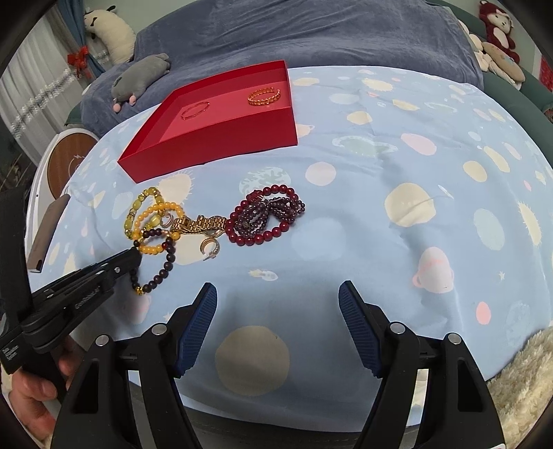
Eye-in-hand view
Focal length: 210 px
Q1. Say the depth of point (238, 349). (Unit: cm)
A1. 13.1 cm

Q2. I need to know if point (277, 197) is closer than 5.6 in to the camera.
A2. no

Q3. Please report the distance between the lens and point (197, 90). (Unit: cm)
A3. 35.1 cm

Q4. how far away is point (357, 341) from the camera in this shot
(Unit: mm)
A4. 85 mm

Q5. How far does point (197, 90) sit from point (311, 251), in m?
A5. 0.411 m

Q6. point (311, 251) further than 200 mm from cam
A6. no

